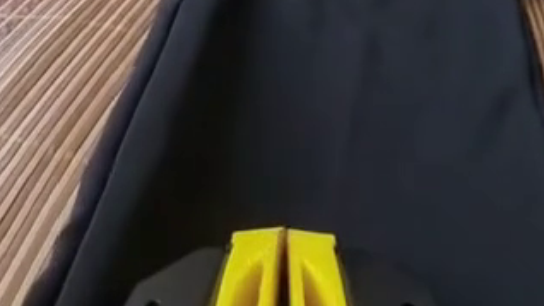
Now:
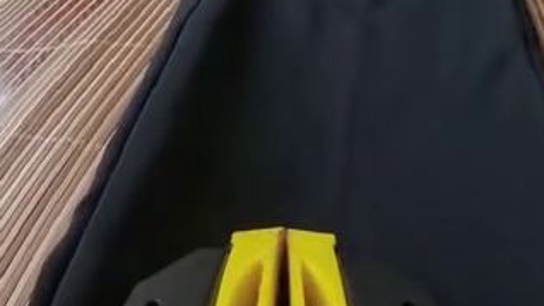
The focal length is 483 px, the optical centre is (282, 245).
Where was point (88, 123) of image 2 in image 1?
[61, 121]
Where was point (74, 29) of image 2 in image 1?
out of view
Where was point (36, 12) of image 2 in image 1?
out of view
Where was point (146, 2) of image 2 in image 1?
out of view
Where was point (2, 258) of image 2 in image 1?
out of view
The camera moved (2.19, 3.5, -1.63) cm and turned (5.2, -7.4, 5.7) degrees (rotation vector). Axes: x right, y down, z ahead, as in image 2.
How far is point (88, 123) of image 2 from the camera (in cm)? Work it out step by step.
Match in image 1: (61, 121)
Lens distortion: too large to triangulate
Estimated depth ≈ 23.0 cm
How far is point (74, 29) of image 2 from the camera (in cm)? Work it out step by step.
Match in image 1: out of view, so can't triangulate
Estimated depth ≈ 29.2 cm
